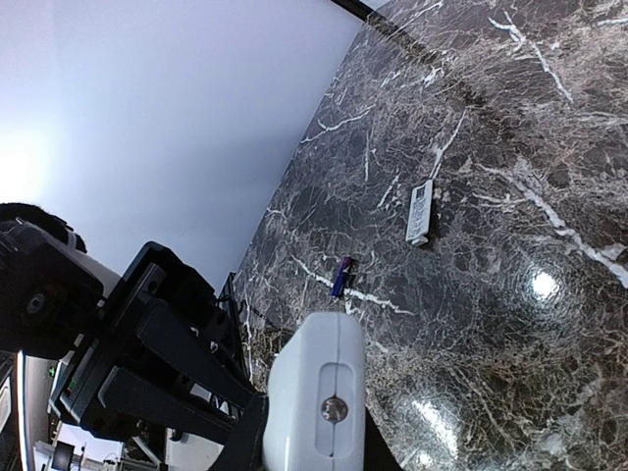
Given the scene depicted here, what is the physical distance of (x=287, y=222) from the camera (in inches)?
22.31

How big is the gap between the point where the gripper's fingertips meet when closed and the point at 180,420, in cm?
5.9

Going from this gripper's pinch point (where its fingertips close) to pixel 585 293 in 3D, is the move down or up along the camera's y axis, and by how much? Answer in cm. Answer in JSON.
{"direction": "up", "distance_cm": 2.4}

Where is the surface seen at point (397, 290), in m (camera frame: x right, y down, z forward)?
(0.074, 0.043, 0.258)

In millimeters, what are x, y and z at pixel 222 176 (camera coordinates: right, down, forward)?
(-183, -134, 725)

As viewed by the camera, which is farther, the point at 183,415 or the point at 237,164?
the point at 237,164

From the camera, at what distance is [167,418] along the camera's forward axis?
0.114 meters

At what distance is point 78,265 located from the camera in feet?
0.299

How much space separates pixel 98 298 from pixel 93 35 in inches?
29.83

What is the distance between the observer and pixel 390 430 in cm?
7.2

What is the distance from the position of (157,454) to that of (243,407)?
391.1 cm

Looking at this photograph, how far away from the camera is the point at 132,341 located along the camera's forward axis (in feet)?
0.422

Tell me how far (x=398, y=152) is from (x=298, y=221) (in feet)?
0.750

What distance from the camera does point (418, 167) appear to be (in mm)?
295

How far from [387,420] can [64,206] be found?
2.723 ft

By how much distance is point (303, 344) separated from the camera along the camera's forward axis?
0.067m

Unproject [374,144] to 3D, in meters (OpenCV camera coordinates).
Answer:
(0.085, -0.111, 0.392)

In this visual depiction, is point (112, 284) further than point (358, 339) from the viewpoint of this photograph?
Yes

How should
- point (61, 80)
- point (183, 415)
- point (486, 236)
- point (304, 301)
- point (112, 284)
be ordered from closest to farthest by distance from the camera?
point (183, 415) → point (112, 284) → point (486, 236) → point (304, 301) → point (61, 80)

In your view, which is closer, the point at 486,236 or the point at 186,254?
the point at 486,236

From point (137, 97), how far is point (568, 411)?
0.805m

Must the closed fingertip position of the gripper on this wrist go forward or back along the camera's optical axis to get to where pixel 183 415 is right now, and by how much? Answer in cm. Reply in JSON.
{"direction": "forward", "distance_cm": 2.2}

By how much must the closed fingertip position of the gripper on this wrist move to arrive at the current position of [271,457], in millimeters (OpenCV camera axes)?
(-7, -7, -36)

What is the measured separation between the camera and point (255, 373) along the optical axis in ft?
1.451

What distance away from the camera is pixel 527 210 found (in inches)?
6.85

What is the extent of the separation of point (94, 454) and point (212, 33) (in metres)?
3.660

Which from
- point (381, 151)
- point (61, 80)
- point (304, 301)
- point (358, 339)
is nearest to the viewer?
point (358, 339)
